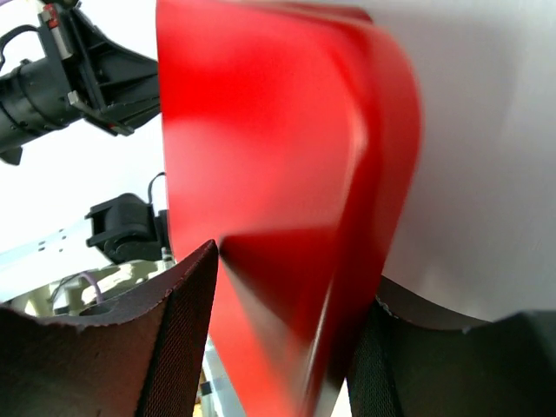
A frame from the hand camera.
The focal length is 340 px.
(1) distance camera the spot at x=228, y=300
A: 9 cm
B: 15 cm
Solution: B
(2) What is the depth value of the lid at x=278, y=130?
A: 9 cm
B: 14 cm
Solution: A
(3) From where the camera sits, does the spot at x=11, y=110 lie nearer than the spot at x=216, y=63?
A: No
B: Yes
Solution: A
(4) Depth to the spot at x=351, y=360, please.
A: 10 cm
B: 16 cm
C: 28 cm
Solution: A
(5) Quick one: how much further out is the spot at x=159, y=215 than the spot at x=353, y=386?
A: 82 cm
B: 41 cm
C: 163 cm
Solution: B
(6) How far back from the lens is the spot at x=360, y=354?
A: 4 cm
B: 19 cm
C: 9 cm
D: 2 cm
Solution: C
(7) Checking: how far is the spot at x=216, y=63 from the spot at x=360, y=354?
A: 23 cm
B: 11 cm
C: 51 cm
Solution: B
